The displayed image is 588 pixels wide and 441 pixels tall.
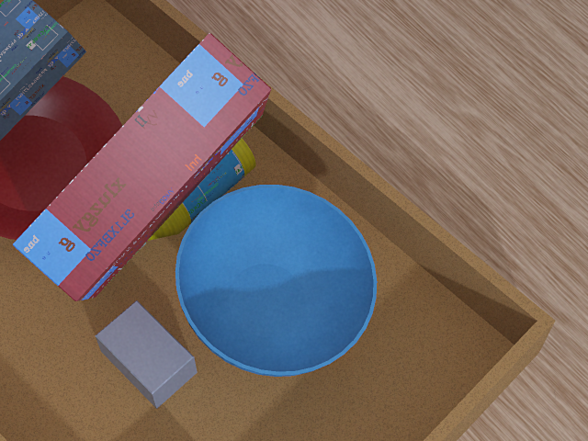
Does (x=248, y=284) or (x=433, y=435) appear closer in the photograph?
(x=433, y=435)

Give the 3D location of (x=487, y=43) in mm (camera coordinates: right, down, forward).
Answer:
(199, -182, 1228)

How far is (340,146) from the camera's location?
1.083 meters

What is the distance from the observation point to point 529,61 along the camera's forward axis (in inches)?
47.96

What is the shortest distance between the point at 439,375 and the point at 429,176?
8.03 inches

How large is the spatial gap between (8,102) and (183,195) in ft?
0.609

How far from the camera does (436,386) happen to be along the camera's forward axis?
41.48 inches

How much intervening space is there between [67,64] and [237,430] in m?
0.361

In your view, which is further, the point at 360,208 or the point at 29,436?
the point at 360,208

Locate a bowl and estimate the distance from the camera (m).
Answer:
[276,280], 1.055 m

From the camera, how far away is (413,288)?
1097 millimetres

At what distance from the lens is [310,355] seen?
1013 millimetres

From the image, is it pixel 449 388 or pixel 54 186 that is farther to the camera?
pixel 54 186

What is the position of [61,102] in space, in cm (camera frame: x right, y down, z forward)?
(-22.7, -11.5, 116.4)

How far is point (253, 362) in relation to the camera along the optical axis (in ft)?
3.284

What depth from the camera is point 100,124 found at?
115.8cm

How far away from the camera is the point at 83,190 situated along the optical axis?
91.5cm
